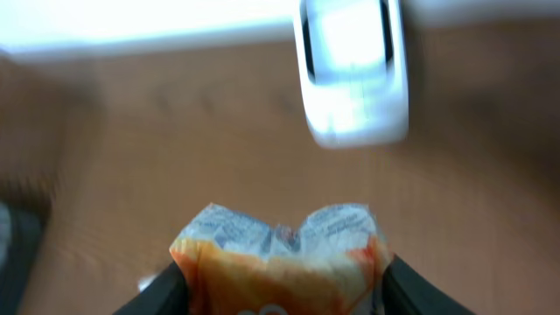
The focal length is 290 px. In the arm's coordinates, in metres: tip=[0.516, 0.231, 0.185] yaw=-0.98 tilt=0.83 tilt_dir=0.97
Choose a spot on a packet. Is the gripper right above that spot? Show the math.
Packet: pixel (261, 270)
Spot straight below the gripper: (276, 260)
Error right in the picture ~ 0.007 m, ignoring height (the point only appears left of the landing spot because of the viewpoint)
Error up in the picture ~ -0.001 m
Picture right, in the arm's axes = (cos(yaw), sin(yaw)) = (cos(-0.98), sin(-0.98)) = (0.557, -0.830)
Picture up, in the arm's axes = (-sin(yaw), cos(yaw)) = (0.830, 0.557)
Move = error right * picture right + error up * picture up = 0.007 * (0.557, -0.830) + (-0.001) * (0.830, 0.557) = (0.003, -0.006) m
Target = tip + move = (0.516, 0.231) + (0.003, -0.006) = (0.519, 0.225) m
Distance to move = sqrt(0.003**2 + (-0.006)**2) = 0.007 m
Lined up (within 0.02 m)? 0.007 < 0.02, so yes
